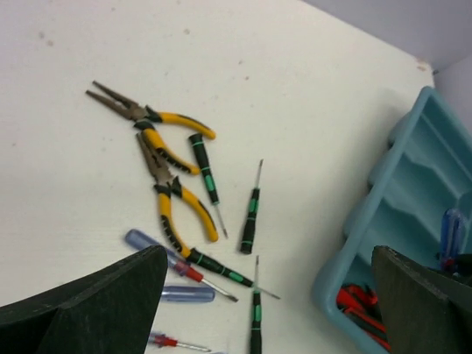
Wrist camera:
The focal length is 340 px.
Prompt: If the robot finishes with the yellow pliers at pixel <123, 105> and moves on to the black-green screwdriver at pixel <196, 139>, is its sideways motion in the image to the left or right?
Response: Right

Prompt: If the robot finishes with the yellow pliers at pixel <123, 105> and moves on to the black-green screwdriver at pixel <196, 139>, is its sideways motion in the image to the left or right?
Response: Right

